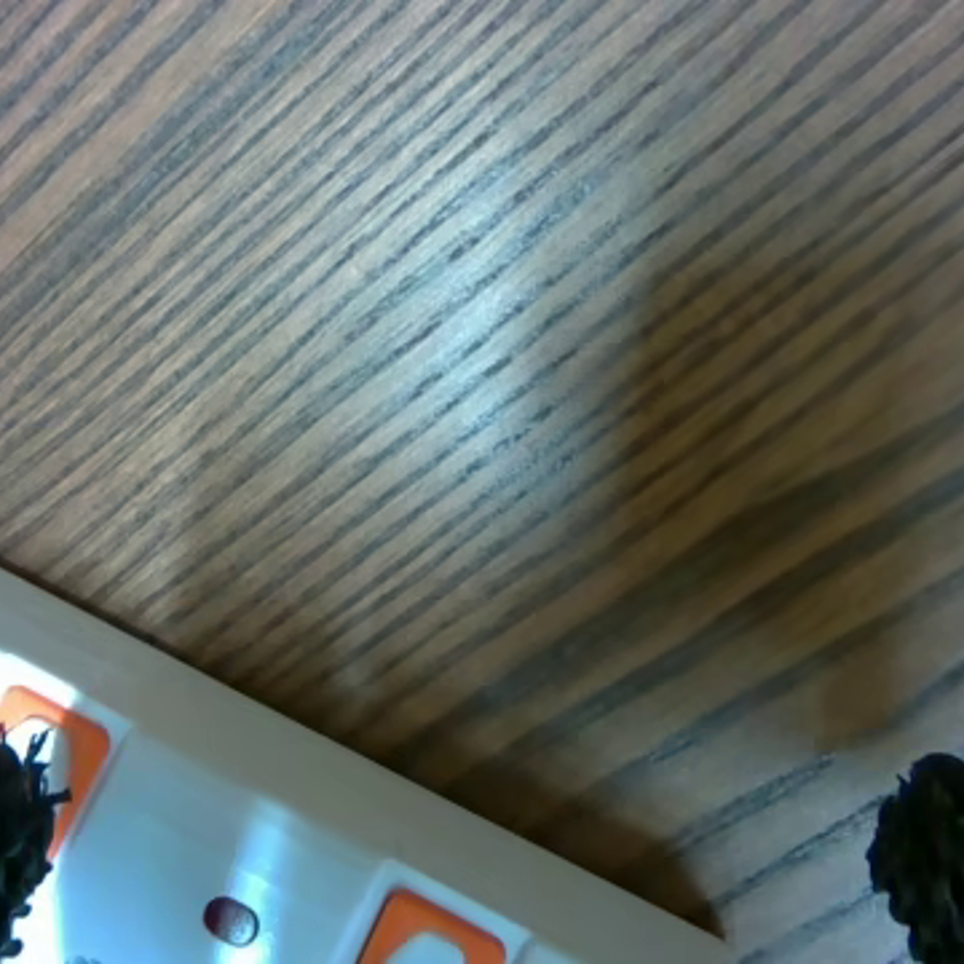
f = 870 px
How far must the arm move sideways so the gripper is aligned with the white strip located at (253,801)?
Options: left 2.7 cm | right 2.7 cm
left 2.7 cm
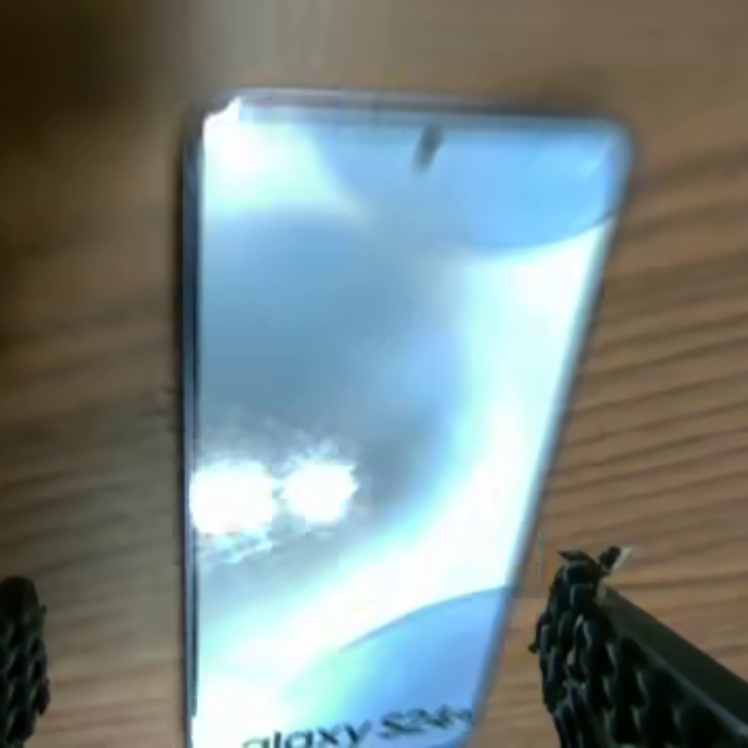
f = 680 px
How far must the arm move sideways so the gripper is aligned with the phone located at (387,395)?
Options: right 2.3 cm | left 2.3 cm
right 2.3 cm
